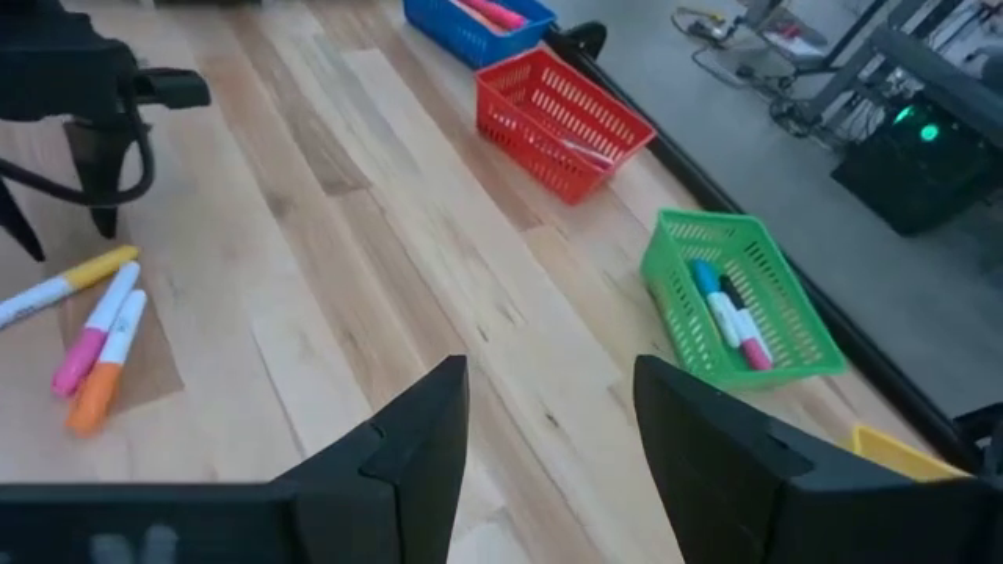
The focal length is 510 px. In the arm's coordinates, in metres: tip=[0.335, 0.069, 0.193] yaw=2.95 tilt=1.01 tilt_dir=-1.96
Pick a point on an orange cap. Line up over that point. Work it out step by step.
Orange cap: at (91, 401)
Going straight down, the gripper lands at: (404, 534)
Gap right in the image: about -0.169 m
Gap up in the image: about 0.052 m
Image right, in the arm's axes = (cos(yaw), sin(yaw)) = (cos(2.95), sin(2.95)) = (-0.982, 0.190)
Image up, in the arm's axes = (-sin(yaw), cos(yaw)) = (-0.190, -0.982)
Move = gap right * image right + gap up * image up = -0.169 * (-0.982, 0.190) + 0.052 * (-0.190, -0.982) = (0.156, -0.083) m
Goal = tip + move = (0.335, 0.069) + (0.156, -0.083) = (0.491, -0.014) m
Distance to move = sqrt(0.156^2 + (-0.083)^2) = 0.177 m
Already lined up (within 0.02 m)? 0.177 >= 0.02, so no
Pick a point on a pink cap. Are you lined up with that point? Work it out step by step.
Pink cap: at (82, 354)
Going straight down, the gripper lands at: (404, 534)
Gap right in the image: about -0.184 m
Gap up in the image: about 0.075 m
Image right, in the arm's axes = (cos(yaw), sin(yaw)) = (cos(2.95), sin(2.95)) = (-0.982, 0.190)
Image up, in the arm's axes = (-sin(yaw), cos(yaw)) = (-0.190, -0.982)
Move = gap right * image right + gap up * image up = -0.184 * (-0.982, 0.190) + 0.075 * (-0.190, -0.982) = (0.166, -0.109) m
Goal = tip + move = (0.335, 0.069) + (0.166, -0.109) = (0.501, -0.040) m
Distance to move = sqrt(0.166^2 + (-0.109)^2) = 0.199 m
Lined up (within 0.02 m)? 0.199 >= 0.02, so no
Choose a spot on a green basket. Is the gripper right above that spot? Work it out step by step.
Green basket: at (726, 240)
Going straight down, the gripper lands at: (404, 534)
Gap right in the image: about 0.259 m
Gap up in the image: about 0.253 m
Image right, in the arm's axes = (cos(yaw), sin(yaw)) = (cos(2.95), sin(2.95)) = (-0.982, 0.190)
Image up, in the arm's axes = (-sin(yaw), cos(yaw)) = (-0.190, -0.982)
Move = gap right * image right + gap up * image up = 0.259 * (-0.982, 0.190) + 0.253 * (-0.190, -0.982) = (-0.302, -0.199) m
Goal = tip + move = (0.335, 0.069) + (-0.302, -0.199) = (0.033, -0.130) m
Distance to move = sqrt((-0.302)^2 + (-0.199)^2) = 0.362 m
Lined up (within 0.02 m)? 0.362 >= 0.02, so no
